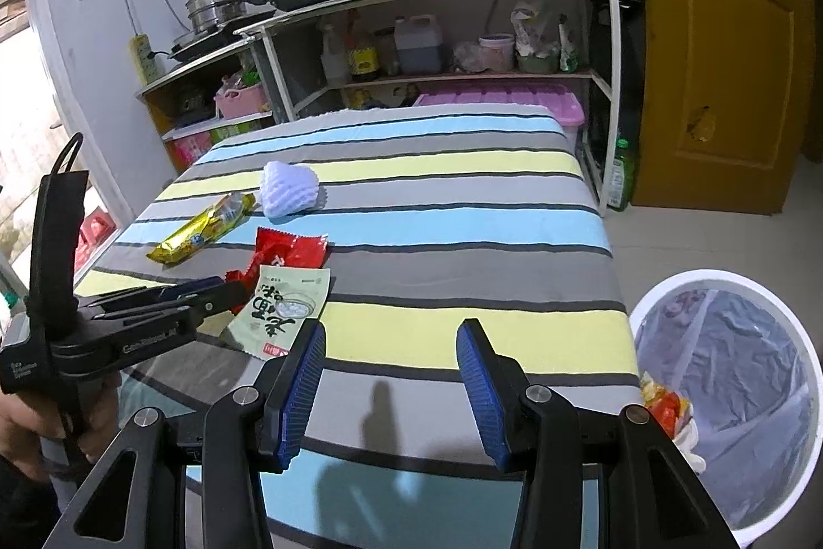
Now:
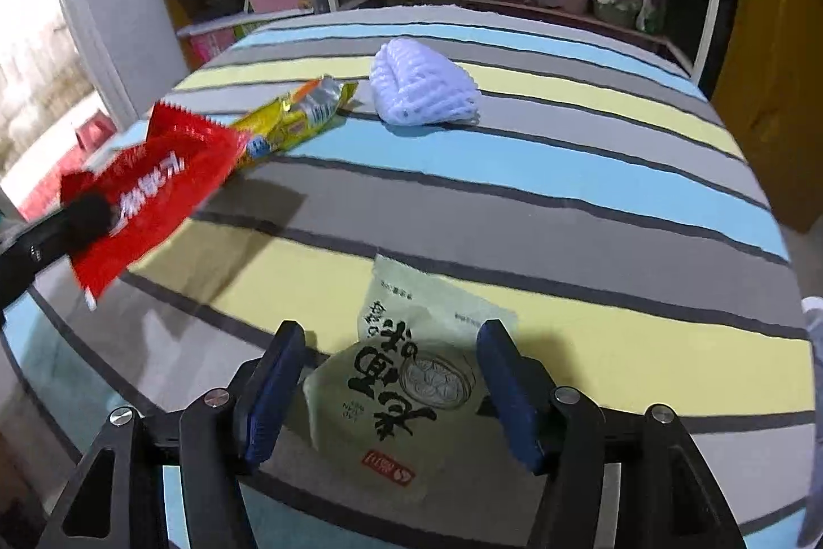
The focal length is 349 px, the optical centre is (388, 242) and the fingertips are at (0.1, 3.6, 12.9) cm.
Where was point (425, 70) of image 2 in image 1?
[278, 182]
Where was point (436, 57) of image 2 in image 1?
[291, 169]
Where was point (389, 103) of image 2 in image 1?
[264, 205]
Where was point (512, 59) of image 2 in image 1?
[373, 148]
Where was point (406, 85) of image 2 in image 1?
[268, 193]
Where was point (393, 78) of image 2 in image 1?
[264, 189]
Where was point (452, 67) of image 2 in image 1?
[303, 172]
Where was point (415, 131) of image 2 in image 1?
[283, 220]
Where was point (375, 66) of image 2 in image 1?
[261, 180]
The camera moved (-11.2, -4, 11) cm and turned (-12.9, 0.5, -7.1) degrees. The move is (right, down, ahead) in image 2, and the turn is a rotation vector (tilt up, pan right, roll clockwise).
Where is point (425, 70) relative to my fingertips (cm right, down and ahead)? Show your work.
Match in image 1: (278, 182)
Lens distortion: too large to triangulate
Depth by eye ~ 17.7 cm
Right of the camera ~ 2.1 cm
Down from the camera ~ -9.6 cm
From the fingertips = (right, down, depth) - fingertips = (2.1, -9.6, 17.7) - (0.1, 3.6, 12.9) = (2.0, -13.2, 4.8) cm
Is that point where the fingertips would close? no
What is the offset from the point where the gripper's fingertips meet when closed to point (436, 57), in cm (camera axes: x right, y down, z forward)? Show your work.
Match in image 1: (291, 169)
Lens distortion: too large to triangulate
Depth by eye ~ 18.4 cm
Right of the camera ~ 2.9 cm
Down from the camera ~ -10.9 cm
From the fingertips = (right, down, depth) - fingertips = (2.9, -10.9, 18.4) - (0.1, 3.6, 12.9) = (2.8, -14.5, 5.5) cm
Is that point where the fingertips would close? no
